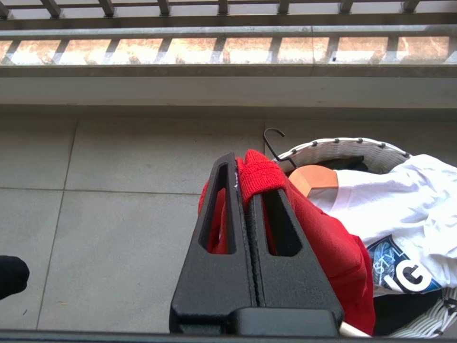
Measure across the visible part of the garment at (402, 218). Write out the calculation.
Real size ~ 19.5 cm
Edge pixels: (393, 169), (416, 292)
Apparent size = sqrt((416 - 393)**2 + (292 - 169)**2) = 125 px
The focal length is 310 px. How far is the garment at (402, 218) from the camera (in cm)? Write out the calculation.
Depth = focal length * real size / apparent size = 310 * 19.5 / 125 = 48.4 cm
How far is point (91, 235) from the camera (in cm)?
89.7
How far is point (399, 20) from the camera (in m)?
0.642
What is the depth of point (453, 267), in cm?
46.4
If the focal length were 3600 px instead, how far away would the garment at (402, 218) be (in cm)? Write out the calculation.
Depth = focal length * real size / apparent size = 3600 * 19.5 / 125 = 561.6 cm
